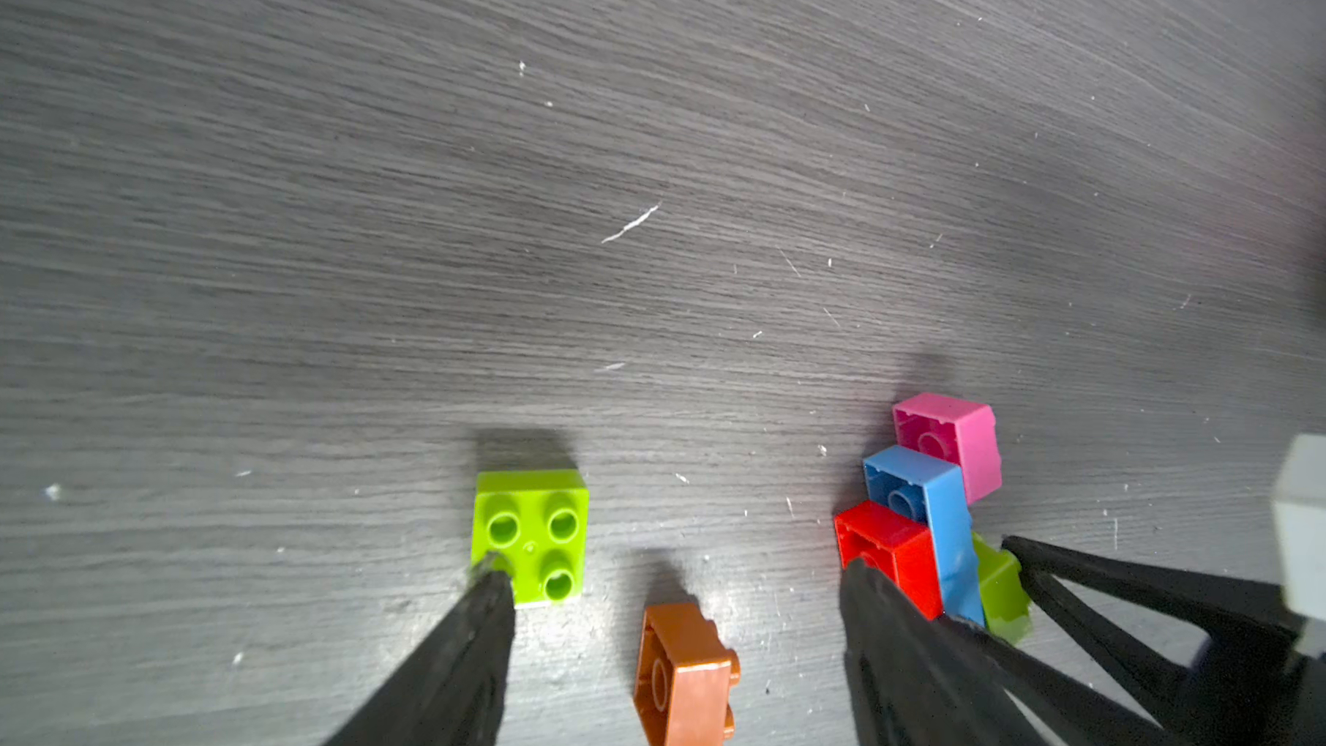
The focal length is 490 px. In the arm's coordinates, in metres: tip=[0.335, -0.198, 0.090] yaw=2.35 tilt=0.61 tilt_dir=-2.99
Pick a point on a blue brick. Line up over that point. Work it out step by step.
Blue brick: pixel (915, 482)
Where the gripper would land: (585, 492)
Error right in the picture ≈ 0.112 m
Error up in the picture ≈ -0.002 m
Picture right, in the arm's axes = (cos(yaw), sin(yaw)) = (cos(2.35), sin(2.35)) = (-0.703, 0.711)
Picture up, in the arm's axes = (-sin(yaw), cos(yaw)) = (-0.711, -0.703)
Move = error right * picture right + error up * picture up = 0.112 * (-0.703, 0.711) + (-0.002) * (-0.711, -0.703) = (-0.077, 0.081) m
New position = tip + move = (0.335, -0.198) + (-0.077, 0.081) = (0.258, -0.117) m
Distance to move = sqrt((-0.077)^2 + 0.081^2) = 0.112 m
Lined up before the move (within 0.02 m)? 0.112 >= 0.02, so no
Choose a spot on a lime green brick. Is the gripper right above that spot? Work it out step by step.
Lime green brick: pixel (530, 507)
Where the gripper would land: (585, 492)
Error right in the picture ≈ -0.020 m
Error up in the picture ≈ 0.004 m
Picture right, in the arm's axes = (cos(yaw), sin(yaw)) = (cos(2.35), sin(2.35)) = (-0.703, 0.711)
Picture up, in the arm's axes = (-sin(yaw), cos(yaw)) = (-0.711, -0.703)
Move = error right * picture right + error up * picture up = -0.020 * (-0.703, 0.711) + 0.004 * (-0.711, -0.703) = (0.011, -0.017) m
New position = tip + move = (0.335, -0.198) + (0.011, -0.017) = (0.346, -0.215) m
Distance to move = sqrt(0.011^2 + (-0.017)^2) = 0.02025 m
Lined up (within 0.02 m)? 0.02025 >= 0.02, so no
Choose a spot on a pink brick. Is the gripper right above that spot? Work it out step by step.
Pink brick: pixel (945, 427)
Where the gripper would land: (585, 492)
Error right in the picture ≈ 0.131 m
Error up in the picture ≈ 0.014 m
Picture right, in the arm's axes = (cos(yaw), sin(yaw)) = (cos(2.35), sin(2.35)) = (-0.703, 0.711)
Picture up, in the arm's axes = (-sin(yaw), cos(yaw)) = (-0.711, -0.703)
Move = error right * picture right + error up * picture up = 0.131 * (-0.703, 0.711) + 0.014 * (-0.711, -0.703) = (-0.102, 0.083) m
New position = tip + move = (0.335, -0.198) + (-0.102, 0.083) = (0.233, -0.115) m
Distance to move = sqrt((-0.102)^2 + 0.083^2) = 0.132 m
Lined up (within 0.02 m)? 0.132 >= 0.02, so no
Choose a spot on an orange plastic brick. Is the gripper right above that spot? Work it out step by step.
Orange plastic brick: pixel (686, 675)
Where the gripper would land: (585, 492)
Error right in the picture ≈ 0.021 m
Error up in the picture ≈ -0.044 m
Picture right, in the arm's axes = (cos(yaw), sin(yaw)) = (cos(2.35), sin(2.35)) = (-0.703, 0.711)
Picture up, in the arm's axes = (-sin(yaw), cos(yaw)) = (-0.711, -0.703)
Move = error right * picture right + error up * picture up = 0.021 * (-0.703, 0.711) + (-0.044) * (-0.711, -0.703) = (0.017, 0.046) m
New position = tip + move = (0.335, -0.198) + (0.017, 0.046) = (0.352, -0.152) m
Distance to move = sqrt(0.017^2 + 0.046^2) = 0.049 m
Lined up (within 0.02 m)? 0.049 >= 0.02, so no
